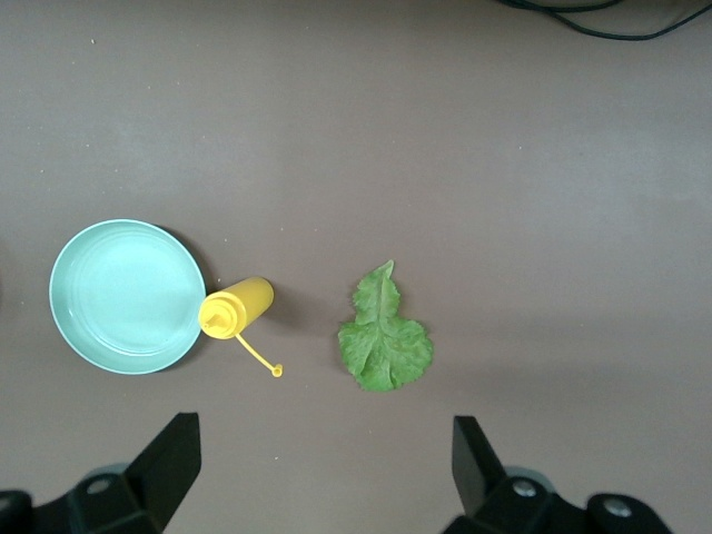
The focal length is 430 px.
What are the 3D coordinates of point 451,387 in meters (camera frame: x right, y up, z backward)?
(0.123, -0.158, -0.572)

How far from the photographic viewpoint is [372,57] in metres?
0.53

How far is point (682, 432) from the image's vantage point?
0.57 metres

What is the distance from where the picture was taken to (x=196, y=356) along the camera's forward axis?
57.2 cm

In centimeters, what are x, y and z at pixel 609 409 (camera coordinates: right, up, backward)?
(33.6, -18.9, -57.2)

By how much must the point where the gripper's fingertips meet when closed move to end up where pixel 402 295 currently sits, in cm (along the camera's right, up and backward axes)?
(6.7, 2.5, -39.5)

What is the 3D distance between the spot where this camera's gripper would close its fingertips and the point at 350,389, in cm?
42.4

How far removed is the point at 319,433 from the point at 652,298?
1.552ft

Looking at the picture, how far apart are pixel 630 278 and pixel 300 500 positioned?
1.746 ft

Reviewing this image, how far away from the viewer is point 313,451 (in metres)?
0.59

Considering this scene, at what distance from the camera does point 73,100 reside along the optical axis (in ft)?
1.76

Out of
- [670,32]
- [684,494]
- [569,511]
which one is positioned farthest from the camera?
[684,494]

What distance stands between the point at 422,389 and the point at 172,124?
46.9 centimetres

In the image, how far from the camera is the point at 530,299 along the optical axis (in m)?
0.56

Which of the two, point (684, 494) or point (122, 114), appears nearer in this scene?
point (122, 114)

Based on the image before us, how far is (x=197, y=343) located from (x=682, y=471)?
2.223ft

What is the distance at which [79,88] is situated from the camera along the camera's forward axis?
1.753 ft

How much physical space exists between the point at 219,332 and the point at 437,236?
0.29 meters

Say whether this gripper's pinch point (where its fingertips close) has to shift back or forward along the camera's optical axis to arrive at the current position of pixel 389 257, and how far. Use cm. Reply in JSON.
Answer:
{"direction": "forward", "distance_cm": 39.0}

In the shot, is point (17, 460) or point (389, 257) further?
point (17, 460)

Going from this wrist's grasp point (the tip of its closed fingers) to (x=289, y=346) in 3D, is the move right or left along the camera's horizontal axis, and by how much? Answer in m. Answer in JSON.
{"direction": "left", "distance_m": 0.080}

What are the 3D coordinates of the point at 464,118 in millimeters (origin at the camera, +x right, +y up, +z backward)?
(131, 186, -532)

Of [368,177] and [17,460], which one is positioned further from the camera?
[17,460]

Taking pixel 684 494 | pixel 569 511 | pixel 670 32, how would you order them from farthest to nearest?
pixel 684 494, pixel 670 32, pixel 569 511

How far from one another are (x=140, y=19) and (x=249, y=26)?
0.14 meters

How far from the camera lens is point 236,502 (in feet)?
1.96

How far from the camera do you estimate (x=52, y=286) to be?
536mm
